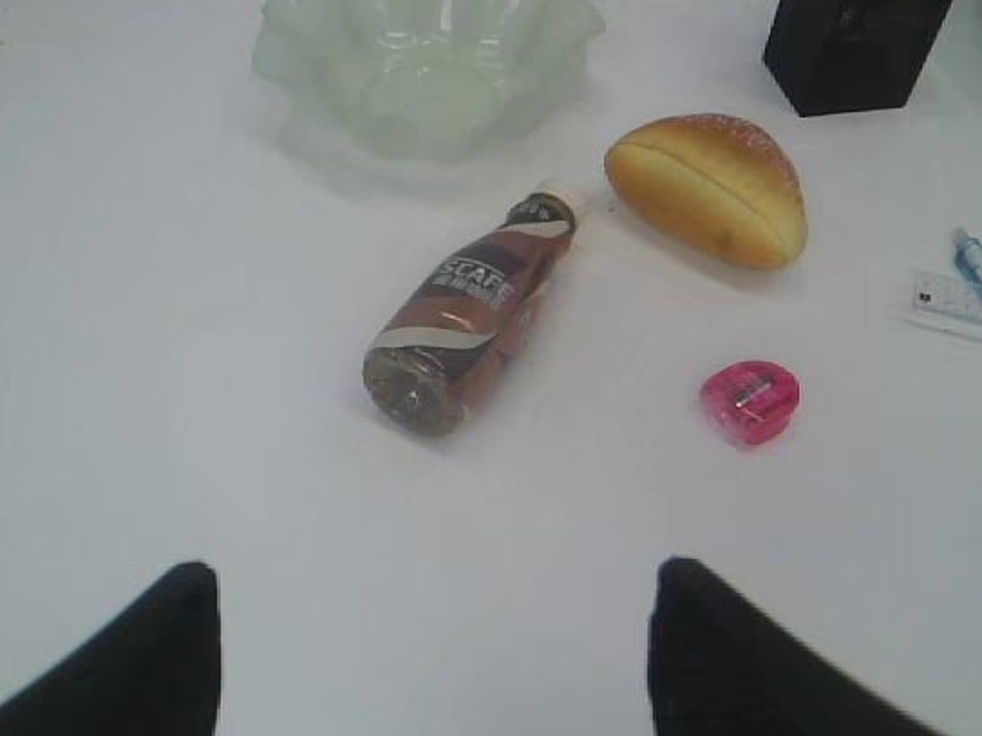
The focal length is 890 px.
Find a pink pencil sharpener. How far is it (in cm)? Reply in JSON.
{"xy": [749, 400], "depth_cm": 41.7}
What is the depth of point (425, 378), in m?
0.391
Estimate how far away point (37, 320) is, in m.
0.486
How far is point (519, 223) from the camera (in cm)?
45.9
